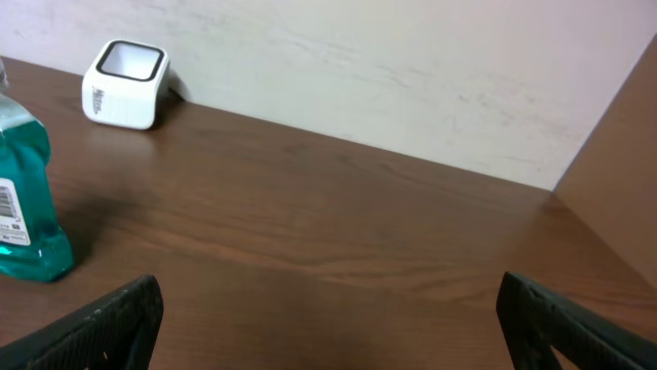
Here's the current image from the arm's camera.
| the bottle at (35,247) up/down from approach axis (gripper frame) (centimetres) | 6.0 down |
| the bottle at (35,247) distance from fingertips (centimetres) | 23.4 |
